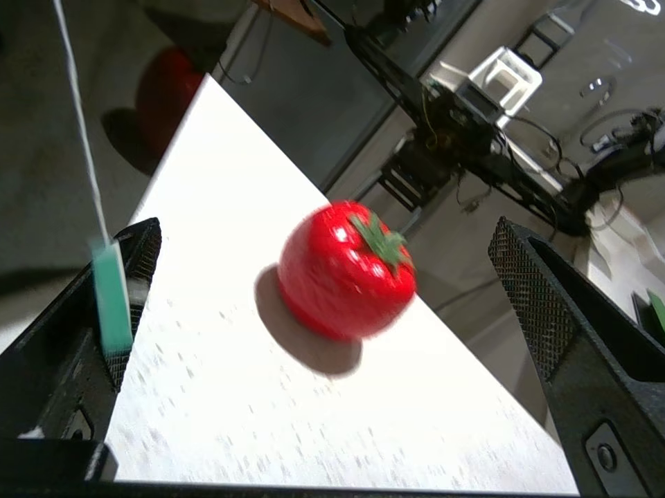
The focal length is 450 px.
farthest of the red tomato at (347, 270) and the green tag at (111, 303): the red tomato
Euclidean distance the surface at (391, 321) to the green tag at (111, 303): 7.0 inches
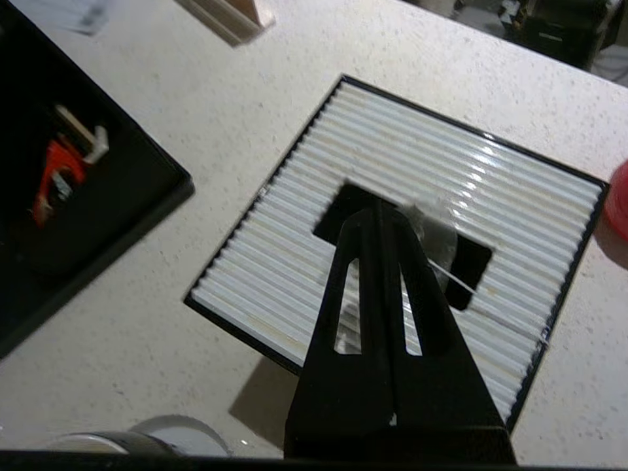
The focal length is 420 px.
farthest of the surface at (46, 366) and the tea bag at (434, 236): the surface at (46, 366)
Euclidean distance the surface at (246, 114) to the surface at (101, 298): 8.3 inches
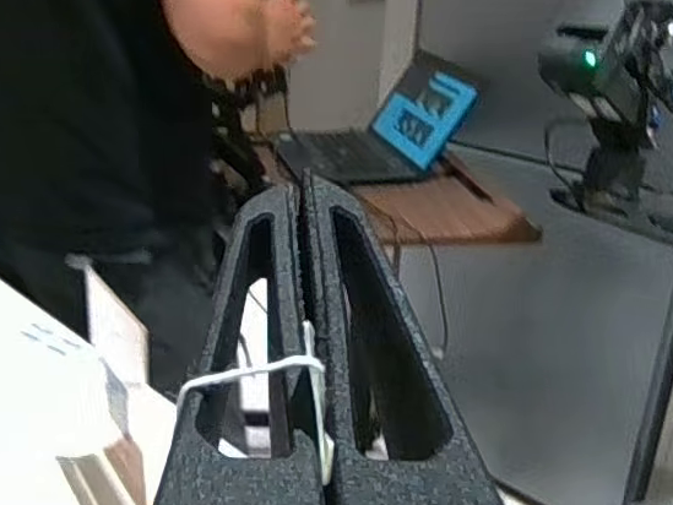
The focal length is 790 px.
farthest of the surface at (519, 319) and the surface at (370, 183): the surface at (519, 319)
Euclidean distance the surface at (394, 94) to the surface at (370, 183): 12.2 inches
